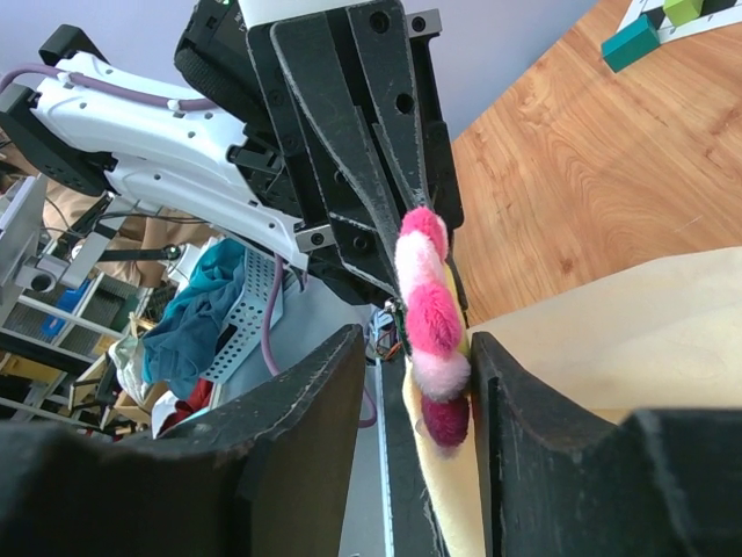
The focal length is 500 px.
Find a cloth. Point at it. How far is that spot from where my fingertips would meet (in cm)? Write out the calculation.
Where the fingertips would meet: pixel (415, 336), depth ≈ 14.9 cm
Cloth: pixel (179, 341), depth ≈ 76.0 cm
Ahead = object depth − fingertip depth = 76.0 − 14.9 = 61.1 cm
Right of the fingertips ≈ -38.8 cm
Down from the fingertips ≈ 8.4 cm
Straight-line distance = √(ahead² + right² + down²) = √(61.1² + (-38.8)² + 8.4²) = 72.9 cm
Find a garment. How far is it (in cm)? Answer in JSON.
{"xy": [59, 215], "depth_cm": 76.9}
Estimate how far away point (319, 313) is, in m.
0.761
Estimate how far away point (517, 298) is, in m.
0.466
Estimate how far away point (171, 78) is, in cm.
65.9
